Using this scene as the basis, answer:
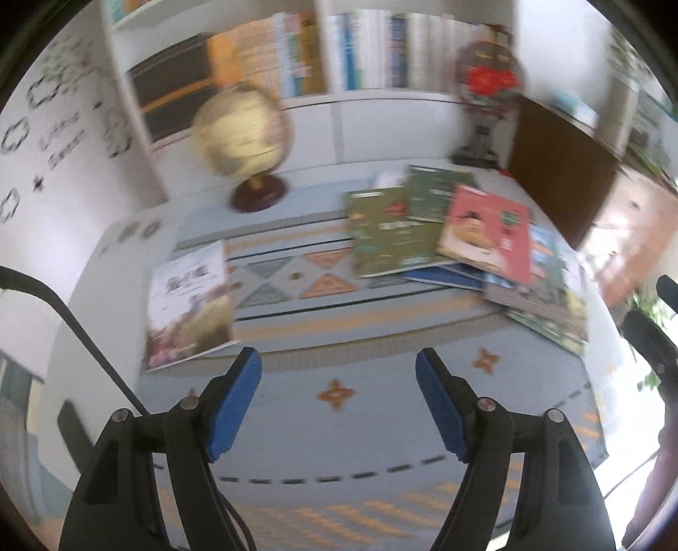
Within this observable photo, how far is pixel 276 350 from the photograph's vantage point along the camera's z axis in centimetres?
32.0

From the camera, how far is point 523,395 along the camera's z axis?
0.244m

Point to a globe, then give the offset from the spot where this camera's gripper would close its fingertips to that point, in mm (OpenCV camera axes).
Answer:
[242, 132], offset (-153, -282, 224)

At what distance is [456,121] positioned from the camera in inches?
20.38

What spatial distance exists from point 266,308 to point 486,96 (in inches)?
26.25

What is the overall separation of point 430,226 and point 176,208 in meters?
0.604

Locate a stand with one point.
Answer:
(487,81)

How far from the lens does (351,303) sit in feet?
1.166

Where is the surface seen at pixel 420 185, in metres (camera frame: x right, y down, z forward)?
(0.170, -0.197, 0.483)

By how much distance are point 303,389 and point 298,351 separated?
5.1cm

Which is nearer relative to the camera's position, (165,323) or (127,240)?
(165,323)

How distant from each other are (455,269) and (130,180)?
34.01 inches

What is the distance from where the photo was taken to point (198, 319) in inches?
14.04

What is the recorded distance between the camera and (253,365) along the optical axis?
102mm

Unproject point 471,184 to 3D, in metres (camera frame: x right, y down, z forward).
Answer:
(0.295, -0.216, 0.483)

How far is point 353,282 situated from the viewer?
14.85 inches

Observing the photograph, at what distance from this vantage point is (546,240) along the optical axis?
371mm

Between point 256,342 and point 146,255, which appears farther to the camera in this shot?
point 146,255

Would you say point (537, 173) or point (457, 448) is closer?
point (457, 448)
